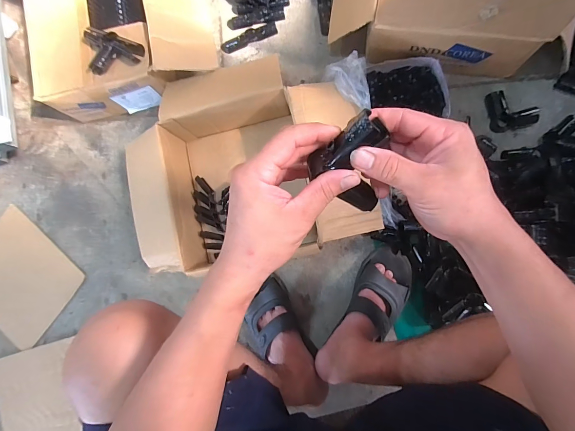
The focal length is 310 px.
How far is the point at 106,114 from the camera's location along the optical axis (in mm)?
764

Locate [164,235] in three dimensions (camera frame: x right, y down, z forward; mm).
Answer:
(-253, 42, 630)

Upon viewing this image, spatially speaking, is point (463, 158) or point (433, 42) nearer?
point (463, 158)

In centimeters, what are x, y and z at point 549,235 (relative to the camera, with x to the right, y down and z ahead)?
(44.3, 3.4, 51.6)

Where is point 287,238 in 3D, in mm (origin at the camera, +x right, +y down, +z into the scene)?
(0, 19, 253)

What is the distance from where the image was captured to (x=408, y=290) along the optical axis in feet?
2.097

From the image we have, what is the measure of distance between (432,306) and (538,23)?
0.526 metres

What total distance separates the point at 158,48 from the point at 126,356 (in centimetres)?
62.6

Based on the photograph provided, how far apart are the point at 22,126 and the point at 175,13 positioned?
0.530m

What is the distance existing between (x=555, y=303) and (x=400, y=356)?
0.277 meters

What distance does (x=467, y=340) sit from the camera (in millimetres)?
398

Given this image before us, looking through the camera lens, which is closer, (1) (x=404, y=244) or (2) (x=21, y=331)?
(1) (x=404, y=244)

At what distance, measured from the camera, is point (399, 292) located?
0.629 meters

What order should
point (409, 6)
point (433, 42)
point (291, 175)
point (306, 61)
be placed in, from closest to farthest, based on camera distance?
point (291, 175)
point (409, 6)
point (433, 42)
point (306, 61)

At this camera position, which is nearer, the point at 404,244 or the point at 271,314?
the point at 404,244

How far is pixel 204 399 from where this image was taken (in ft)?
0.871

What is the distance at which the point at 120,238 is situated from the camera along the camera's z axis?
30.46 inches

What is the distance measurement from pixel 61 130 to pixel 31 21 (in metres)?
0.247

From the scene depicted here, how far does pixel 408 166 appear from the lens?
0.247 meters

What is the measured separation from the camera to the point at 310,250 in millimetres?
568

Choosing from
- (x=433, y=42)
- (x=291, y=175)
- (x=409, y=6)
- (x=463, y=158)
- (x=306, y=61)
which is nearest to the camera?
(x=463, y=158)

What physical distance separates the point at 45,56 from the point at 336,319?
2.889 feet

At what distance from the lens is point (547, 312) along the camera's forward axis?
0.242 metres
